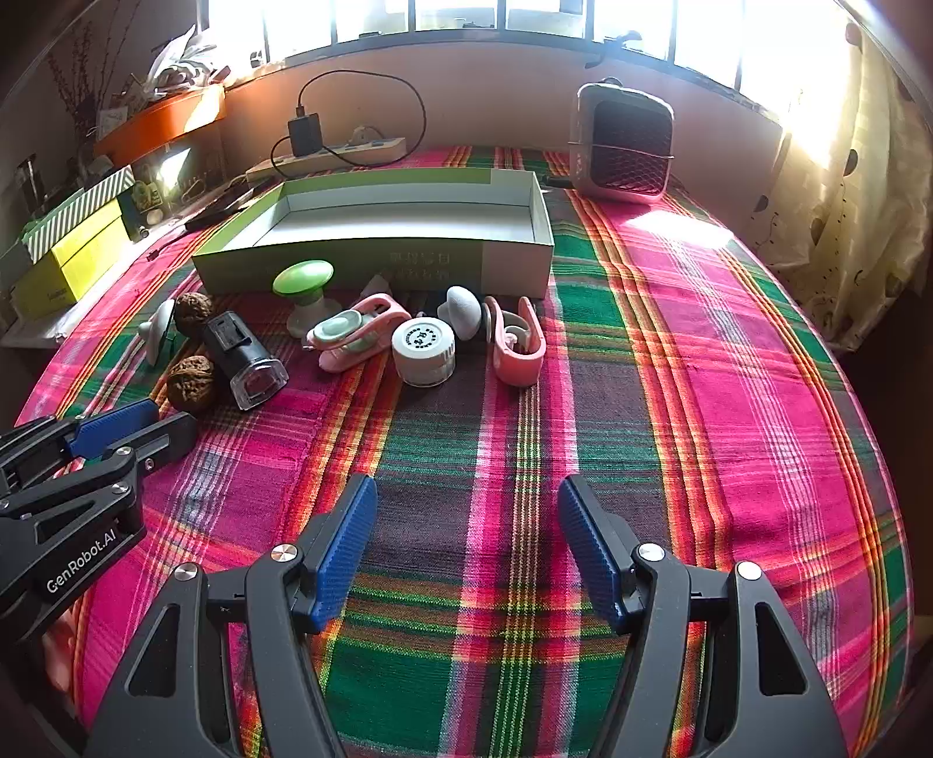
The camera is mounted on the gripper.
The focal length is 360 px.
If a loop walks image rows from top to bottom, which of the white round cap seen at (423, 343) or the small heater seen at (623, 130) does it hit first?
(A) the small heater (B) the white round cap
A
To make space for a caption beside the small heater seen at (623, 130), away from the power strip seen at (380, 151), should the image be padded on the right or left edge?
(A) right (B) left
A
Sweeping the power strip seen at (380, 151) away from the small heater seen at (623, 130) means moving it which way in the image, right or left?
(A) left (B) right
A
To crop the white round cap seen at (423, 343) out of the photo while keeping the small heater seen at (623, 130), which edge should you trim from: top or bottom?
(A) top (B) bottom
B
